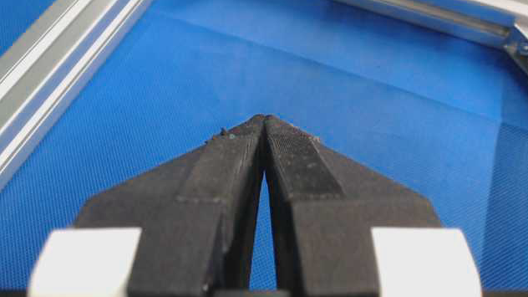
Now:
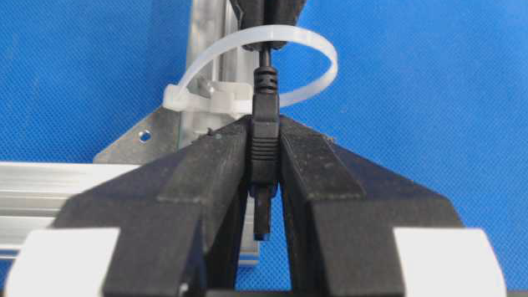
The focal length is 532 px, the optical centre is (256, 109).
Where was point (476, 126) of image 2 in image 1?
out of view
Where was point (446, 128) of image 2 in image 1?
out of view
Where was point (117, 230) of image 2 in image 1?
on the gripper
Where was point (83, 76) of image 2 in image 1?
out of view
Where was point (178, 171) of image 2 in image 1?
on the gripper
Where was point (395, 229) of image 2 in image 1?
on the gripper
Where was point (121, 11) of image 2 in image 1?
out of view
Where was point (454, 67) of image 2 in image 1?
out of view
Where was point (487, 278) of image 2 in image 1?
on the gripper
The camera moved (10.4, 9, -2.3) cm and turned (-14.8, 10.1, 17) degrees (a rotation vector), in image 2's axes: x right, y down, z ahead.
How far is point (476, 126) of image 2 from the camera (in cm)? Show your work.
In image 1: out of view, so can't triangulate
Depth ≈ 23.8 cm
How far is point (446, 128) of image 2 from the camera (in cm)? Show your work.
In image 1: out of view, so can't triangulate
Depth ≈ 23.6 cm
